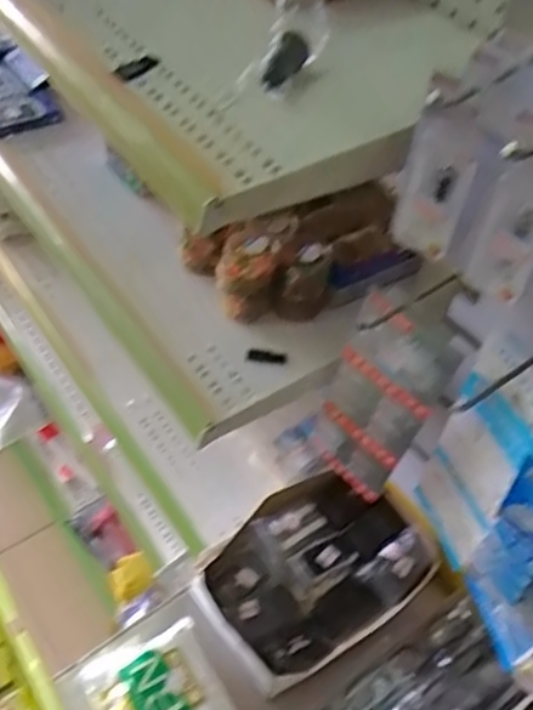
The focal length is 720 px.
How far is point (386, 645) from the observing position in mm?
853

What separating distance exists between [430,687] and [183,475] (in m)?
0.428

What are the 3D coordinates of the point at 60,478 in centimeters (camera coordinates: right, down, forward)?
(-48.3, 28.9, 168.3)

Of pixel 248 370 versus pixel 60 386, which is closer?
pixel 248 370

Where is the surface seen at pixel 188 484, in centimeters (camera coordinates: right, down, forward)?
(-11.2, 18.6, 103.6)

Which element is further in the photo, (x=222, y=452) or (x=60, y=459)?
(x=60, y=459)

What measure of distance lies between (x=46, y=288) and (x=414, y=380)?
2.927ft

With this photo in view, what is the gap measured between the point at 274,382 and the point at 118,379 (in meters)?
0.677

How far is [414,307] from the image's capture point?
607 millimetres

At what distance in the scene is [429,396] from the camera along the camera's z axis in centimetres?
64.4

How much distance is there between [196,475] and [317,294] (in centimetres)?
36.3

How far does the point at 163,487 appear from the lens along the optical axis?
1.068m

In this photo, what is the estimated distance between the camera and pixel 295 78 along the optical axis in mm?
597

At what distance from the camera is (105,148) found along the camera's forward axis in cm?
101.3

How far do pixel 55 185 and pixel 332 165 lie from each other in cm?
60.2

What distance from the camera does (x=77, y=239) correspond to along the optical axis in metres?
1.014

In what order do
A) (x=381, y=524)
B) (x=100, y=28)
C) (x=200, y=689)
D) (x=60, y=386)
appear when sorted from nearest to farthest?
(x=200, y=689)
(x=381, y=524)
(x=100, y=28)
(x=60, y=386)

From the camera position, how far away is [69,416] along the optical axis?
167.2cm

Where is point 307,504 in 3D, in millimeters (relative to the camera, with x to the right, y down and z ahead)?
(54, 196, 951)

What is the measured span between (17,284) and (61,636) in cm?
89.1

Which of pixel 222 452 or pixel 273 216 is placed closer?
pixel 273 216

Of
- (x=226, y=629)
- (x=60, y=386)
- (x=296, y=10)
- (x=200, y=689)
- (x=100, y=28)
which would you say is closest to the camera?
(x=296, y=10)

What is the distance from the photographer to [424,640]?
861 mm
